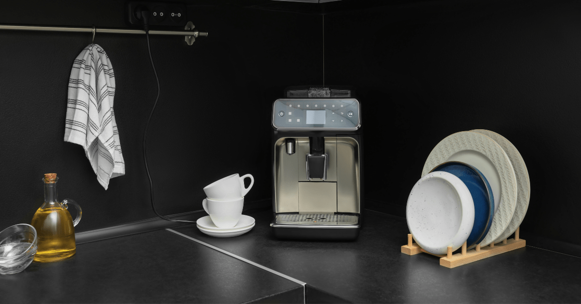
Question: wondering how long the white saucer at (212, 226) is
Tell me briefly.
Answer: About 0.16 meters, I think.

Question: How much does the blue plate at (478, 197) measure along its longest side? Tell me briefly.
Answer: Probably 0.19 meters.

Question: Roughly how long would you say the hanging towel at (95, 113) is? Tell me briefly.
Answer: Around 0.37 meters long.

Question: how long is the thing, the metal drip tray
Tell me briefly.
Answer: Around 0.23 meters, longest side.

